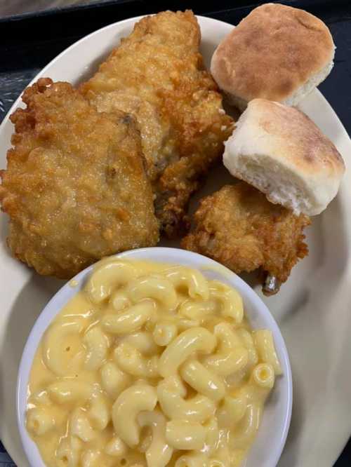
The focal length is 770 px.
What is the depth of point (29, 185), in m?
0.376
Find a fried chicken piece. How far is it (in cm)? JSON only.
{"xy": [167, 107], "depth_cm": 41.7}
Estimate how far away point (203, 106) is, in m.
0.424
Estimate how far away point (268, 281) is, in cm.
40.8
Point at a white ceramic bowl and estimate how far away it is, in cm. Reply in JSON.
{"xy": [255, 315], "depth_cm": 37.0}
